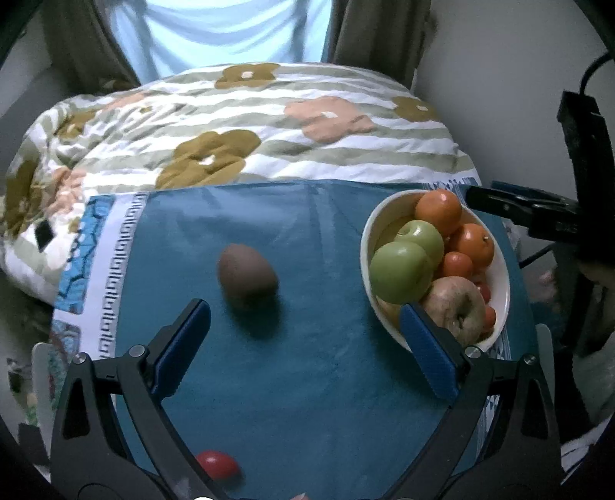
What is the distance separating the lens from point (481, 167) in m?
0.748

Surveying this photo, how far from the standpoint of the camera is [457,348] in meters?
0.068

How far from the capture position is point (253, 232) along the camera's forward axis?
250 mm

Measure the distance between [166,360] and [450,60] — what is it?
131.4 centimetres

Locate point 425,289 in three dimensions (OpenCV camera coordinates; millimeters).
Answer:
(96, 43, 169)

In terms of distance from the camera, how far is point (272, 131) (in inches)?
24.69

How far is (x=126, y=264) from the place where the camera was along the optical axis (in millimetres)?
214

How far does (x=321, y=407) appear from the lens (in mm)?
164

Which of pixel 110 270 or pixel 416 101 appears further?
pixel 416 101

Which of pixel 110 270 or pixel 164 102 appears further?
pixel 164 102

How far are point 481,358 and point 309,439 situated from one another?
0.558 ft

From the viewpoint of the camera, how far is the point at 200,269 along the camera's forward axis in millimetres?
223

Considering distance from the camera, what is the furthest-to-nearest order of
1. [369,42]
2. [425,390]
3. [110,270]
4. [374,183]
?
[369,42] → [374,183] → [110,270] → [425,390]

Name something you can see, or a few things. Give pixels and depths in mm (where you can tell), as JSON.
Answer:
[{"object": "small red fruit", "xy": [217, 464]}, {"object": "blue cloth", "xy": [308, 385], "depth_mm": 175}, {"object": "cream bowl", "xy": [365, 246], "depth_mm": 212}, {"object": "brown kiwi", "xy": [248, 277], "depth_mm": 188}]

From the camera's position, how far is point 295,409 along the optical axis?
0.162m

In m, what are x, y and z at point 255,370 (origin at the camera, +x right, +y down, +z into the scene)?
(-0.044, 0.118, 0.179)

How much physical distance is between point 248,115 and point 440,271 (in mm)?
687

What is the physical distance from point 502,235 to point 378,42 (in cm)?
124.0
